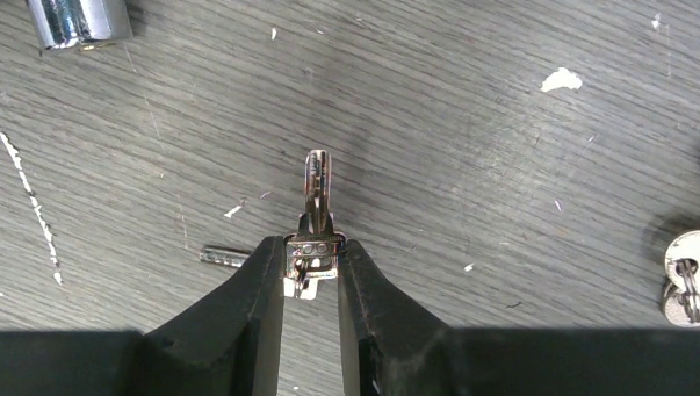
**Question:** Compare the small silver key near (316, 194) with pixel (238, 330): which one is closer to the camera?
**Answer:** Pixel (238, 330)

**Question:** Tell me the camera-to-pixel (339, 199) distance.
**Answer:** 15.9 cm

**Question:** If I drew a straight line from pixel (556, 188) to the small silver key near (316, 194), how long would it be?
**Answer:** 7.3 cm

